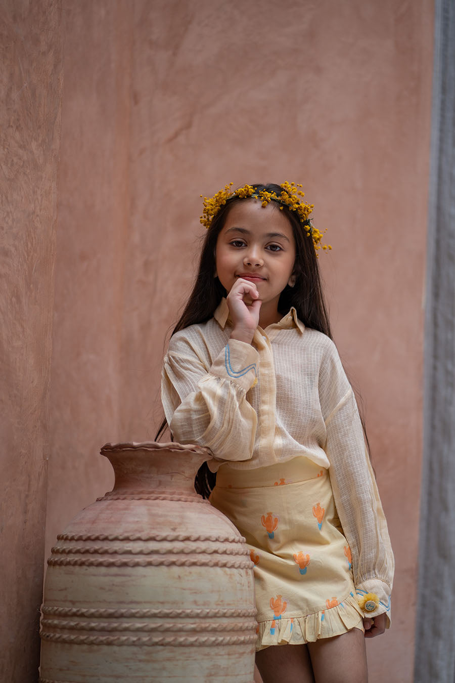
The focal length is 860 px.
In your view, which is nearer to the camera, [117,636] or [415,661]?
[117,636]

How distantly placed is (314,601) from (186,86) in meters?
2.70

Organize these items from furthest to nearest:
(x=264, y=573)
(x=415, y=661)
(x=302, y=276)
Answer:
(x=415, y=661) > (x=302, y=276) > (x=264, y=573)

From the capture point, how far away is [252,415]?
2.25 meters

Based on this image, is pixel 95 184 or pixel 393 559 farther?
pixel 95 184

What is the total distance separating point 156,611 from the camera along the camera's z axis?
1.84m

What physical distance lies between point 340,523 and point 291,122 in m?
2.38

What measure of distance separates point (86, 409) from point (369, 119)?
1.97 meters

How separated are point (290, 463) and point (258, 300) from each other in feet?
1.54

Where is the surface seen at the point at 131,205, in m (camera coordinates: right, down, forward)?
(-0.46, -0.65, 4.11)

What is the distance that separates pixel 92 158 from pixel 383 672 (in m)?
2.62

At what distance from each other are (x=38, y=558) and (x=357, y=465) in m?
0.91

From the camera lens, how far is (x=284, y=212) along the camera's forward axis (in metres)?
2.59

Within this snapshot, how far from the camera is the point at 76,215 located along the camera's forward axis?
147 inches

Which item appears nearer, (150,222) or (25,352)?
(25,352)

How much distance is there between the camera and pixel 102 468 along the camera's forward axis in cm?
381

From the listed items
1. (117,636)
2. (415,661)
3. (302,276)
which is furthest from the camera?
(415,661)

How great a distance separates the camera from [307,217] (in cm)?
267

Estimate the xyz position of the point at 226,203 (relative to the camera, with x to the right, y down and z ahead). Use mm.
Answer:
(-4, -422, 2650)

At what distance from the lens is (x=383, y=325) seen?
4.15 meters

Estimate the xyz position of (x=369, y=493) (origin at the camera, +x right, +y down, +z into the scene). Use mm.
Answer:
(394, 421, 2395)

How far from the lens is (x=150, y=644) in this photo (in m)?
1.83

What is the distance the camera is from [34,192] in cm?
238
